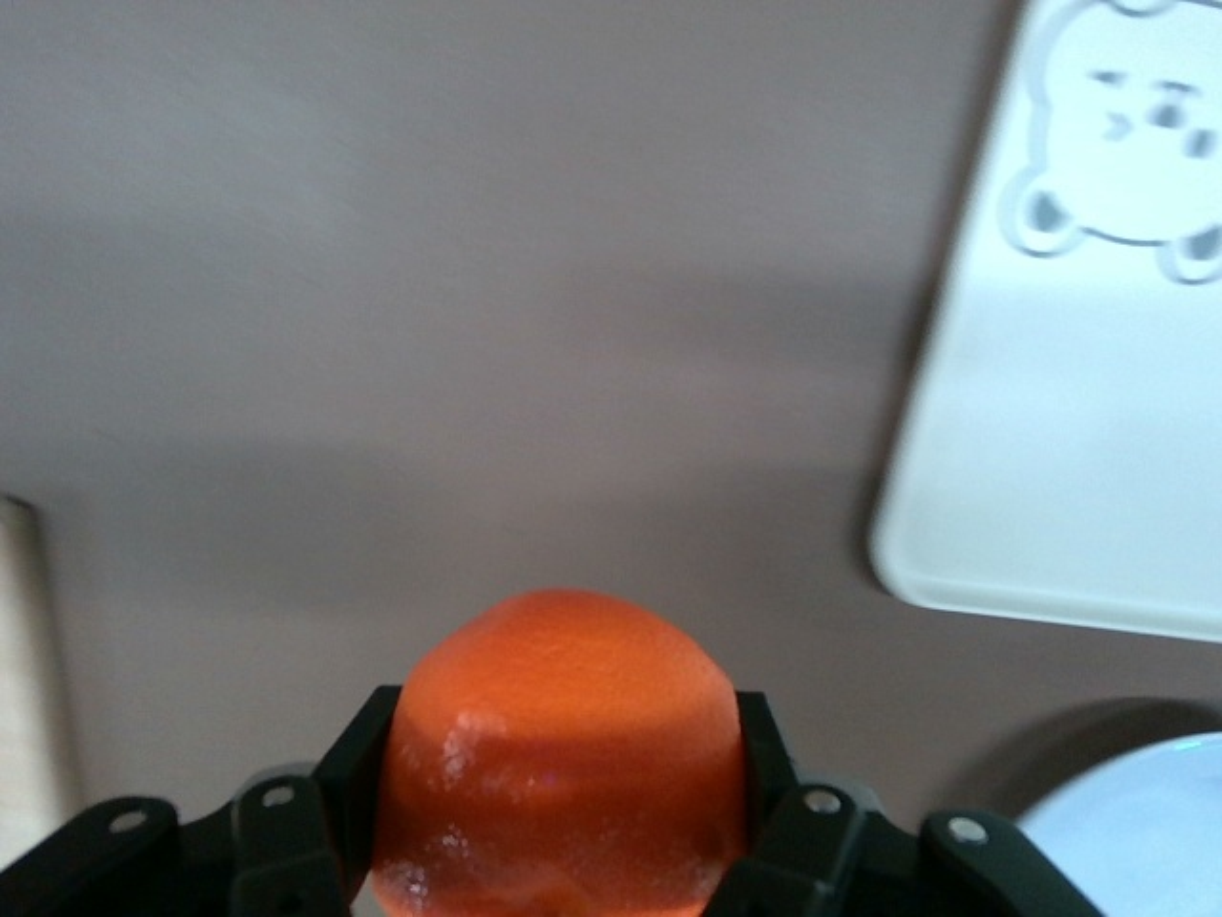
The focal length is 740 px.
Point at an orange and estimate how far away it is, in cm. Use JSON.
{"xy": [562, 765], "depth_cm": 11.5}
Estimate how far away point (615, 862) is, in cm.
11.4
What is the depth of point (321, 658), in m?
0.33
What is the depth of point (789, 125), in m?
0.28
